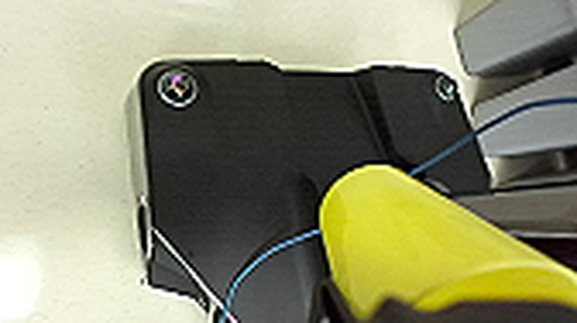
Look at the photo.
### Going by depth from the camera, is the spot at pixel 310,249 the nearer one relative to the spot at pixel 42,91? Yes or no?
Yes

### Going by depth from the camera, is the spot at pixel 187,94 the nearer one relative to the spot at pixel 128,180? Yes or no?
Yes

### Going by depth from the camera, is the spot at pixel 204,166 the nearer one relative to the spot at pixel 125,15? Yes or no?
Yes

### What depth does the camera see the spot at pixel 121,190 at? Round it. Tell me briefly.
Maybe 67 cm.

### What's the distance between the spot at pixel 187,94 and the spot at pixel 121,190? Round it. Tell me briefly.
Straight line: 34 cm.

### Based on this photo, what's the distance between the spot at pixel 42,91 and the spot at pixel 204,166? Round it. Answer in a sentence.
That's roughly 48 cm.

